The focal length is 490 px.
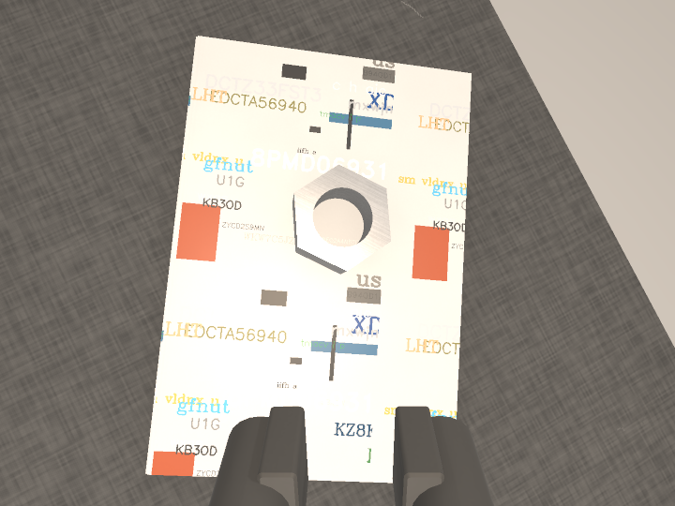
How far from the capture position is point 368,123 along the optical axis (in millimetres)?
228

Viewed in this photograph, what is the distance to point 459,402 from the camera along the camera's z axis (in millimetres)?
234

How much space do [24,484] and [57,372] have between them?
47 mm

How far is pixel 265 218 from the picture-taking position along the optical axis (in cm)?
21.7

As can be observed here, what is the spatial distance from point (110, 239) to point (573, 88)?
0.24 meters

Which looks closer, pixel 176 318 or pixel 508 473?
pixel 176 318

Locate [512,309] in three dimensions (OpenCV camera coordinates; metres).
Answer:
(0.086, 0.028, 0.242)

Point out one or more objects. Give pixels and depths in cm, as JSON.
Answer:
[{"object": "book", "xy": [288, 305], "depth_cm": 21.4}, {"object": "nut", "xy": [357, 196], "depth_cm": 20.8}]

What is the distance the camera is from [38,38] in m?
0.23

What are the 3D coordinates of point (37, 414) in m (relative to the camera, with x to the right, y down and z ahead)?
(-0.128, 0.069, 0.210)

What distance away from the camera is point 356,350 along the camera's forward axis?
21.6cm

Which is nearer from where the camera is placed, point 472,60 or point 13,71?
point 13,71

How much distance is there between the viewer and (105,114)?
22.7 cm

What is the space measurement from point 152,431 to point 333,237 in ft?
0.36

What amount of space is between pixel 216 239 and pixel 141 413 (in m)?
0.08

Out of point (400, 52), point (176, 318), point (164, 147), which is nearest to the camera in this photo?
point (176, 318)

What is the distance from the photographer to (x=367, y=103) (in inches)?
9.01

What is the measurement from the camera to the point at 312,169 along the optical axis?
22.2 centimetres
